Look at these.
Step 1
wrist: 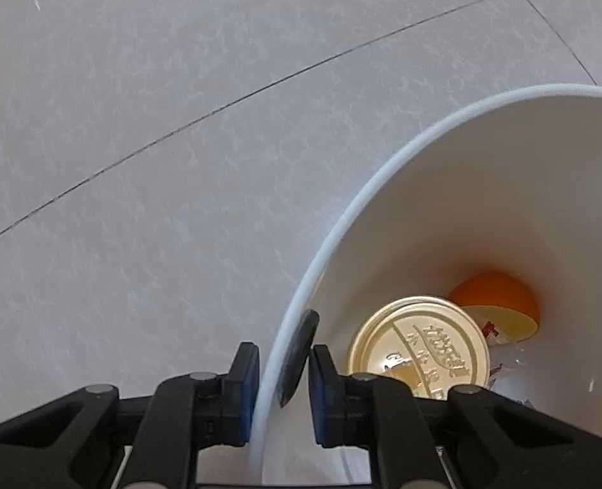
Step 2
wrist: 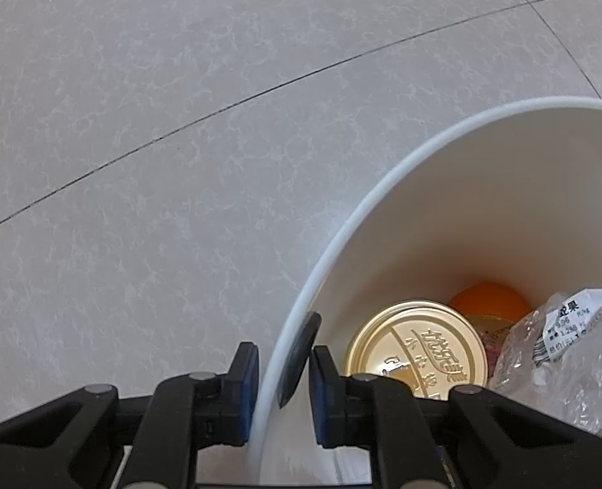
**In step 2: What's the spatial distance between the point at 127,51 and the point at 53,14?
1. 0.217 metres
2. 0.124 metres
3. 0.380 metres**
2. 0.124 metres

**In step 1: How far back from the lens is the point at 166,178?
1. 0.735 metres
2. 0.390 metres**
2. 0.390 metres

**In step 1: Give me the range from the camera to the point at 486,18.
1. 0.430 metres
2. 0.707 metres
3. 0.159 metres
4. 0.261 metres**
1. 0.430 metres

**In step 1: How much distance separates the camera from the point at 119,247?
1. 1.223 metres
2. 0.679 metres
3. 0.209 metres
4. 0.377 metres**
4. 0.377 metres

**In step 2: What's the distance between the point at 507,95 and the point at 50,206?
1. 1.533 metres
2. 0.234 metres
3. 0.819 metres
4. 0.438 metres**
4. 0.438 metres

